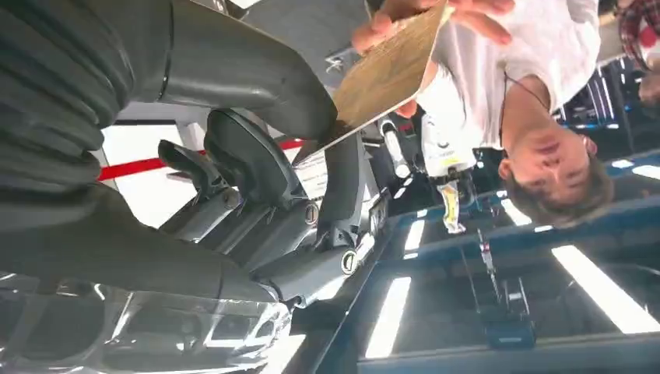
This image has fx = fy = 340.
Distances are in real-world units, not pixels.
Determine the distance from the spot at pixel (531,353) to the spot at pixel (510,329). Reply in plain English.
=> Straight line: 0.26 metres.
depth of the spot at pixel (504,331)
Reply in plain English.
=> Looks like 1.98 metres.
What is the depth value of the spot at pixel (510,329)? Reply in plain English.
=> The camera is 1.97 metres from the spot at pixel (510,329).
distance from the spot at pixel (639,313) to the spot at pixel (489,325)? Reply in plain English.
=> It comes to 1.03 metres.
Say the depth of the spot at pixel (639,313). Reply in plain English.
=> That's 2.14 metres.
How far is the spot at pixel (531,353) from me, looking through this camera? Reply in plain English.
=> Roughly 2.05 metres.
